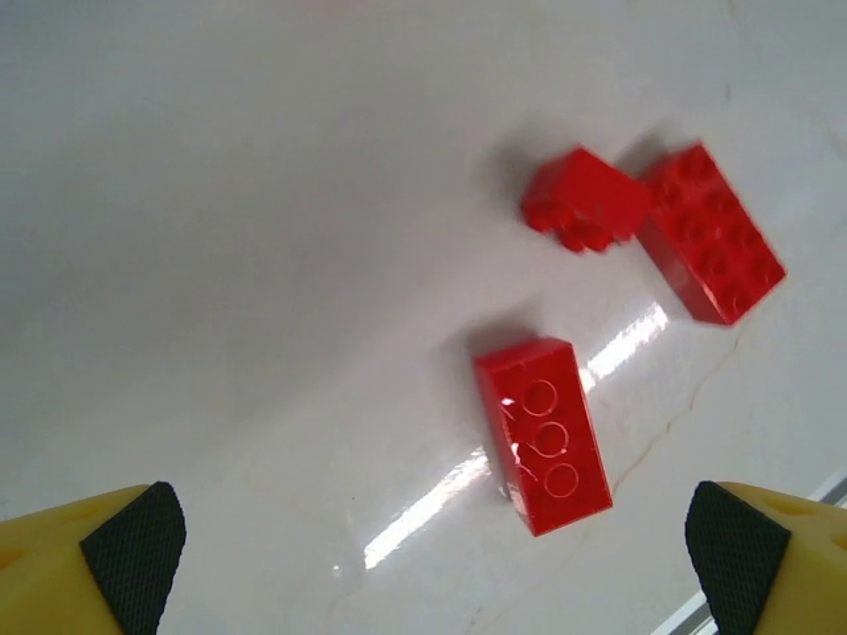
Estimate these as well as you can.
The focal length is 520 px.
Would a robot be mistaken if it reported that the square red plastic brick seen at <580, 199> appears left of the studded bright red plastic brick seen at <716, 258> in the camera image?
No
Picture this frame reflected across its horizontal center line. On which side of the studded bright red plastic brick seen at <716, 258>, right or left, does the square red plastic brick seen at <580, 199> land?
Left
